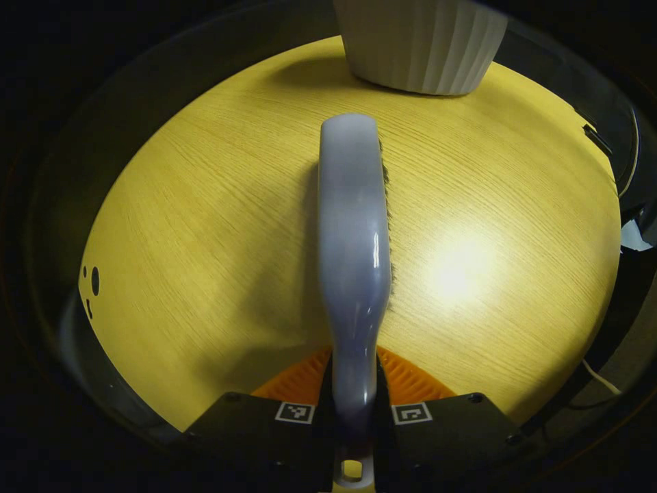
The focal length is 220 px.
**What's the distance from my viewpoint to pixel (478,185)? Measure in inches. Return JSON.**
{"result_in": 5.7}

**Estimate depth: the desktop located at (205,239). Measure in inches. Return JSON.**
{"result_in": 6.8}

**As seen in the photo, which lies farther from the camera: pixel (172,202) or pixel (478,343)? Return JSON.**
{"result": "pixel (172,202)"}

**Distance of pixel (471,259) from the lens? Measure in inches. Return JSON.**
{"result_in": 5.4}

